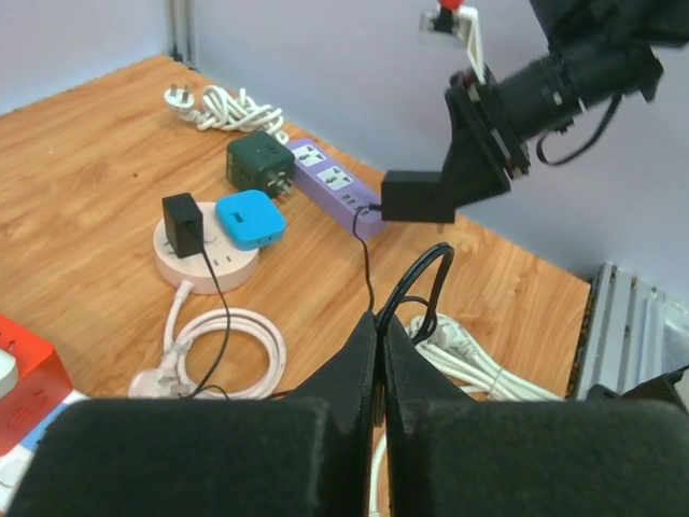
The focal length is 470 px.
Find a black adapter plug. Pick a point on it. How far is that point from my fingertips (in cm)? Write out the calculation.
Where the fingertips would meet: pixel (381, 321), depth: about 14.9 cm
Black adapter plug: pixel (183, 221), depth: about 40.4 cm
Ahead = object depth - fingertip depth = 40.4 - 14.9 = 25.5 cm
Right of the fingertips: about -17.4 cm
Down from the fingertips: about -5.5 cm
Straight-line distance = sqrt(ahead^2 + right^2 + down^2) = sqrt(25.5^2 + (-17.4)^2 + (-5.5)^2) = 31.4 cm
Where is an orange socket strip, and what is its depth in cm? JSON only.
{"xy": [3, 424], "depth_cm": 28.4}
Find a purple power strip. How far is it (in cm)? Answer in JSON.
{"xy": [339, 193], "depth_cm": 55.1}
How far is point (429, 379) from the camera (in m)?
0.090
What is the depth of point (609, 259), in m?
0.647
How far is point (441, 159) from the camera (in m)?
0.669
